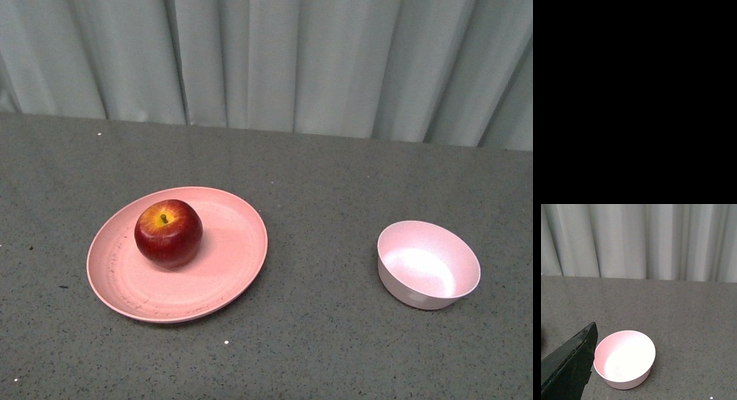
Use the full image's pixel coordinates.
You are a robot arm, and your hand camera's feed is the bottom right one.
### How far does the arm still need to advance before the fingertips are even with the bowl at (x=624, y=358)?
8.6 inches

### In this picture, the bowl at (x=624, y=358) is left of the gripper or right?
left

